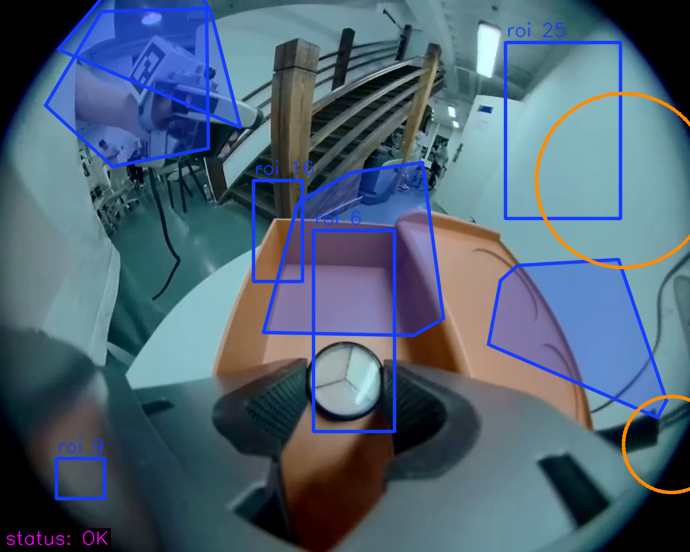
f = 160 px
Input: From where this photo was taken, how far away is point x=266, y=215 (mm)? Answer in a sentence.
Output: The distance between the lens and point x=266, y=215 is 1417mm.
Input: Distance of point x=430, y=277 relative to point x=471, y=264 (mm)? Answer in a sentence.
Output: A string stretched from point x=471, y=264 to point x=430, y=277 would measure 53mm.
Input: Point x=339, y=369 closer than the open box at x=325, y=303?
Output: Yes.
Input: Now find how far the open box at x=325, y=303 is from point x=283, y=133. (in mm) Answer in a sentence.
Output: The open box at x=325, y=303 lies at a distance from point x=283, y=133 of about 934mm.
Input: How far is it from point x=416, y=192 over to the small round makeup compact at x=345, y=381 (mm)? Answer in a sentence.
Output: The distance of point x=416, y=192 from the small round makeup compact at x=345, y=381 is about 3438mm.
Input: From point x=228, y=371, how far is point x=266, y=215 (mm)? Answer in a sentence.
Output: Point x=266, y=215 lies at a distance from point x=228, y=371 of about 1654mm.
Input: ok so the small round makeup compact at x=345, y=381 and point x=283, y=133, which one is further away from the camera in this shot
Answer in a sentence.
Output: Out of the small round makeup compact at x=345, y=381 and point x=283, y=133, the one further from the camera is point x=283, y=133.
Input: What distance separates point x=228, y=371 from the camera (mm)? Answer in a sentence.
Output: The distance between the lens and point x=228, y=371 is 72mm.
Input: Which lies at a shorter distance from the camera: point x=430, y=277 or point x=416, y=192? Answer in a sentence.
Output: Between point x=430, y=277 and point x=416, y=192, the one closer to the camera is point x=430, y=277.
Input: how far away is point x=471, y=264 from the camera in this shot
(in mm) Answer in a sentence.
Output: Judging by eye, point x=471, y=264 is 113mm from the camera.
